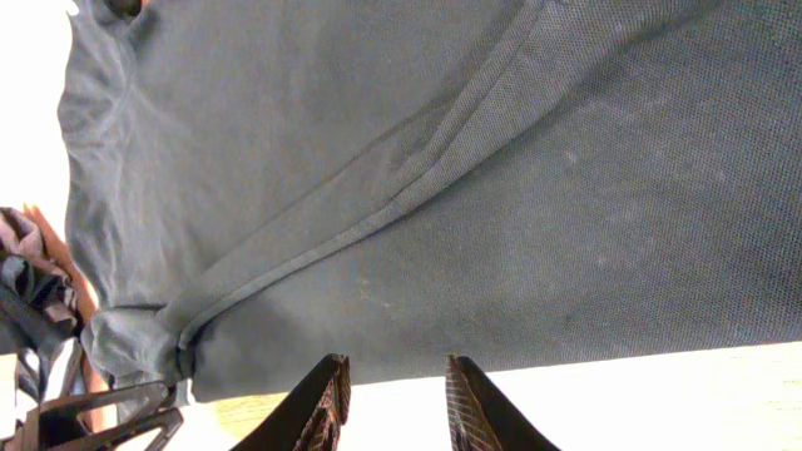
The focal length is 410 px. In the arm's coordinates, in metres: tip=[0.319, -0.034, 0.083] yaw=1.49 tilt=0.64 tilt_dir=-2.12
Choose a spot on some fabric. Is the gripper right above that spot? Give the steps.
Fabric: pixel (396, 183)
Going straight down, the gripper lands at: (522, 277)
Gap right in the image ≈ -0.065 m
Gap up in the image ≈ 0.038 m
Image right, in the arm's axes = (cos(yaw), sin(yaw)) = (cos(1.49), sin(1.49)) = (0.081, 0.997)
Image up, in the arm's axes = (-sin(yaw), cos(yaw)) = (-0.997, 0.081)
Move = gap right × image right + gap up × image up = -0.065 × (0.081, 0.997) + 0.038 × (-0.997, 0.081) = (-0.043, -0.062) m
New position = tip + move = (0.319, -0.034) + (-0.043, -0.062) = (0.276, -0.096) m
Length of the move = √((-0.043)² + (-0.062)²) = 0.075 m
Lined up (within 0.02 m)? 0.075 ≥ 0.02, so no
